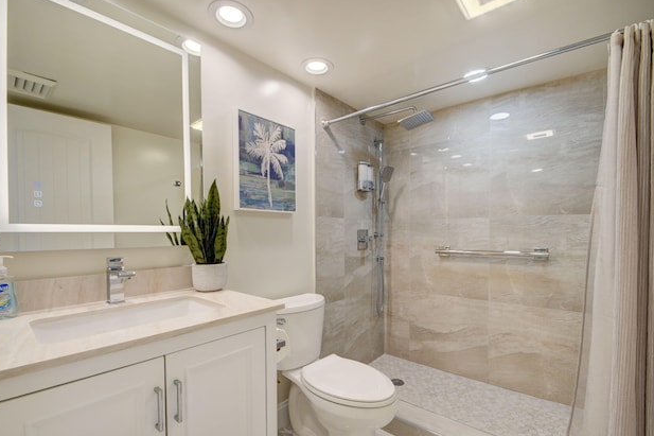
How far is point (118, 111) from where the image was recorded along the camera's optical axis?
50.8 inches

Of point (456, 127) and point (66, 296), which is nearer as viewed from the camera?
point (66, 296)

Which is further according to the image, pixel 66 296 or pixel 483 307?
pixel 483 307

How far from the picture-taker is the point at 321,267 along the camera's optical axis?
210 centimetres

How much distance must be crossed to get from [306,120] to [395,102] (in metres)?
0.61

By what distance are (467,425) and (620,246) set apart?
1359mm

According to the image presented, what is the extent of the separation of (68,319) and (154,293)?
1.04ft

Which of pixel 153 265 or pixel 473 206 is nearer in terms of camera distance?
pixel 153 265

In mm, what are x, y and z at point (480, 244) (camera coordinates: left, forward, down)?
(-1193, 2275, 206)

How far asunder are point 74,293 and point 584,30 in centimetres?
263

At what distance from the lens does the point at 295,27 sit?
4.91 feet

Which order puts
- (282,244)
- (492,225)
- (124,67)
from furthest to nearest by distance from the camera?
(492,225) → (282,244) → (124,67)

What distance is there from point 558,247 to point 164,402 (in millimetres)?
2351

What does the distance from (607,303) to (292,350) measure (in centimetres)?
137

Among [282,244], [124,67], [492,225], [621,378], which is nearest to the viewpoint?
[621,378]

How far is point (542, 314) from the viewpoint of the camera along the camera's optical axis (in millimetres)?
2029

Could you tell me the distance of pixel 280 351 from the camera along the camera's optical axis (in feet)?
4.48

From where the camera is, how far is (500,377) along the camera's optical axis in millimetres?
2155

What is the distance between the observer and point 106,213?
4.02ft

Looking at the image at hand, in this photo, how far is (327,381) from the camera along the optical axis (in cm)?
143

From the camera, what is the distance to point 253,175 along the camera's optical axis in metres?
1.68

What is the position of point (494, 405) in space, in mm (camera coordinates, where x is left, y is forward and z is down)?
(-1110, 1932, 1242)

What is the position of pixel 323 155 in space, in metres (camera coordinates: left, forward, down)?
(0.02, 2.15, -0.45)
